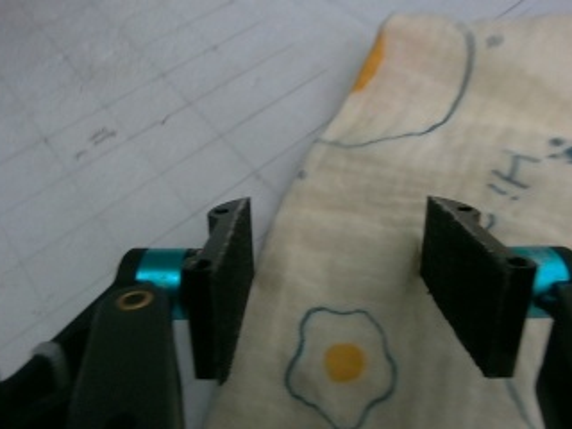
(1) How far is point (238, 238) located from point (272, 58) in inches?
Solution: 3.8 inches.
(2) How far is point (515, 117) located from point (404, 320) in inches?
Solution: 3.4 inches.
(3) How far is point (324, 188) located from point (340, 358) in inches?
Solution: 2.0 inches.
